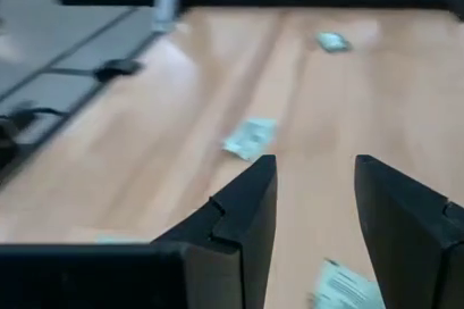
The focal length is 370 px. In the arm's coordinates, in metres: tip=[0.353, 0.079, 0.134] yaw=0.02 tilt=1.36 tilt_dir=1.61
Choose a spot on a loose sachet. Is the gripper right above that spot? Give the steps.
Loose sachet: pixel (345, 290)
Spot straight below the gripper: below the picture
Error right in the picture ≈ 0.020 m
Error up in the picture ≈ 0.046 m
Picture right, in the arm's axes = (cos(yaw), sin(yaw)) = (cos(0.02), sin(0.02)) = (1.000, 0.020)
Picture up, in the arm's axes = (-sin(yaw), cos(yaw)) = (-0.020, 1.000)
Move = error right × picture right + error up × picture up = 0.020 × (1.000, 0.020) + 0.046 × (-0.020, 1.000) = (0.019, 0.046) m
Goal = tip + move = (0.353, 0.079) + (0.019, 0.046) = (0.372, 0.125) m
Length of the move = √(0.019² + 0.046²) = 0.050 m
Lined up (within 0.02 m)? 0.050 ≥ 0.02, so no
